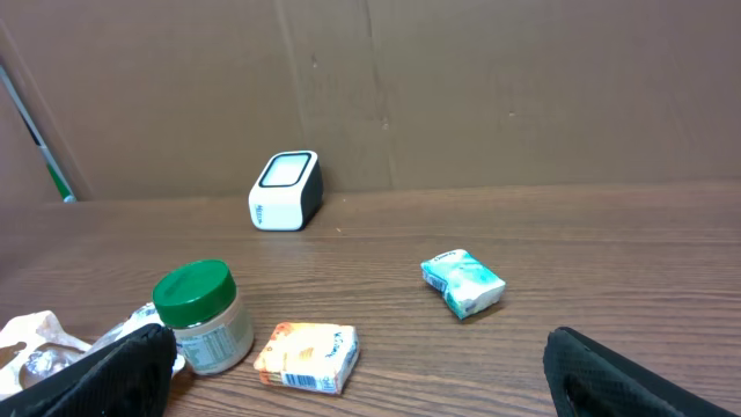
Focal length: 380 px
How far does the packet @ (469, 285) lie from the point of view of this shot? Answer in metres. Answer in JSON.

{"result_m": 0.346}

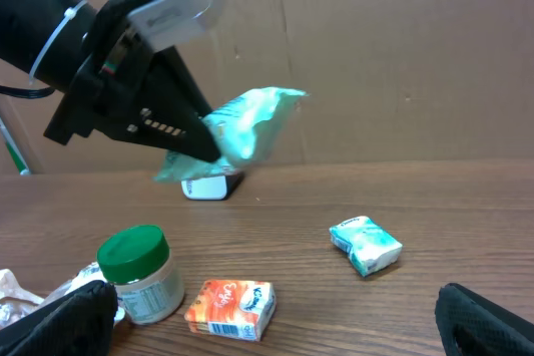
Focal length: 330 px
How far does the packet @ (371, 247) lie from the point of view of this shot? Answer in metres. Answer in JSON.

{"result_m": 0.347}

